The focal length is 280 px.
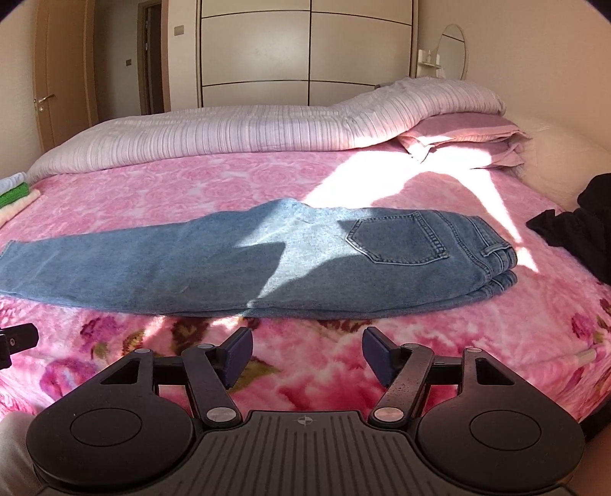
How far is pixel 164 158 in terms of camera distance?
0.802 meters

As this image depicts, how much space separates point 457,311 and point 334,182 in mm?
443

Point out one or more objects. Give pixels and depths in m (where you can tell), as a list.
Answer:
- black garment (573,232)
- round mirror (452,50)
- back pocket (399,238): 0.385 m

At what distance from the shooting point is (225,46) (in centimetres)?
154.9

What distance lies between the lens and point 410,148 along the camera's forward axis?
84.6cm

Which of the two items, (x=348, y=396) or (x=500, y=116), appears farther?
(x=500, y=116)

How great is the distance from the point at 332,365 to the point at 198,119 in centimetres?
93.7

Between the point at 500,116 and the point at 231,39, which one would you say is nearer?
the point at 500,116

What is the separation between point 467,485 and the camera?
0.109ft

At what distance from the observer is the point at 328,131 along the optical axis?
81.0 cm

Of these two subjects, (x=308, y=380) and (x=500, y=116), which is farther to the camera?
(x=500, y=116)

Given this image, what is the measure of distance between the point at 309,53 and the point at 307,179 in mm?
1623

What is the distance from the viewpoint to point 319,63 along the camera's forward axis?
1.672m

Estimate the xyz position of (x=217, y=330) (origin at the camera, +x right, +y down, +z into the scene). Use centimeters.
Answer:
(-9.1, 6.6, 28.0)

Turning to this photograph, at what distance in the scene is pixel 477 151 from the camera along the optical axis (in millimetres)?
767

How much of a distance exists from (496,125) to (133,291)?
107.0 cm

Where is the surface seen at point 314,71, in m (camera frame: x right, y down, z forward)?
(0.062, -1.404, 1.707)

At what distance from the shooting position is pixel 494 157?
0.771m
